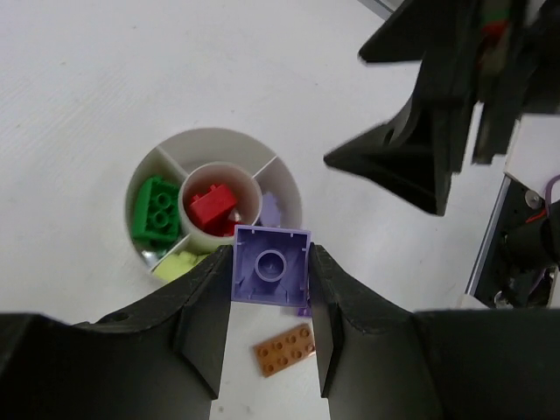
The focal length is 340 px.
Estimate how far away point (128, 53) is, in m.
0.39
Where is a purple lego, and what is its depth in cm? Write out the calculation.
Pixel: (269, 276)
Endpoints: (267, 303), (274, 228)
Apparent size = sqrt((274 - 267)^2 + (303 - 228)^2) = 75 px
Actual size ≈ 3.1 cm
Depth = focal length * actual size / apparent size = 340 * 3.1 / 75 = 14.1 cm
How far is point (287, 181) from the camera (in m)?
0.32
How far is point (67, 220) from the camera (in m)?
0.33
